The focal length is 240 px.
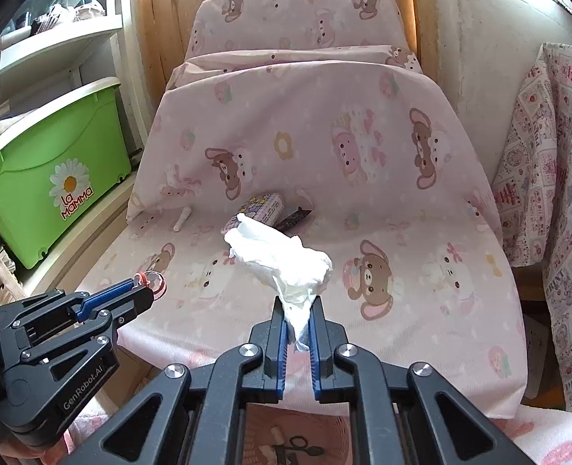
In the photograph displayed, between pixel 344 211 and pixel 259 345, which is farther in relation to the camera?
pixel 344 211

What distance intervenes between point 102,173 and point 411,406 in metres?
0.652

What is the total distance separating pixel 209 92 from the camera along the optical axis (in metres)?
0.265

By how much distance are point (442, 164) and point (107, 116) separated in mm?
675

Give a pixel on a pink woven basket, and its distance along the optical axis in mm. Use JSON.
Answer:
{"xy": [258, 420], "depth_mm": 405}

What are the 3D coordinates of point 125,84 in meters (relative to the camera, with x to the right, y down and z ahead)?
(-0.405, -0.372, 0.423)

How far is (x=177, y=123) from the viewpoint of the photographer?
28.8 centimetres

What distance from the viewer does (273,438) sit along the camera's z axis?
0.399m

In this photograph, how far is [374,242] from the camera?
0.265m

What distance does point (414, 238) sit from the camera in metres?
0.259

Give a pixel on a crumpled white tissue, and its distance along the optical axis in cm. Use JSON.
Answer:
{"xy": [283, 259], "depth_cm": 11.8}

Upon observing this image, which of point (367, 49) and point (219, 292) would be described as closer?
point (219, 292)

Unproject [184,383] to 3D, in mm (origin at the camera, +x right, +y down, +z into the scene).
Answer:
(-33, 47, 61)

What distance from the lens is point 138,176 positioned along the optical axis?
328mm

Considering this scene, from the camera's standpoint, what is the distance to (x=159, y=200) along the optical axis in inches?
14.00

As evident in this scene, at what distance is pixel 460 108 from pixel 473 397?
0.410m

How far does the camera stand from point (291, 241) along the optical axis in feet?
0.415

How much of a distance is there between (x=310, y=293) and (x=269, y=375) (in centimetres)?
4.8

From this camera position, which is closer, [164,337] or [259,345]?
[259,345]
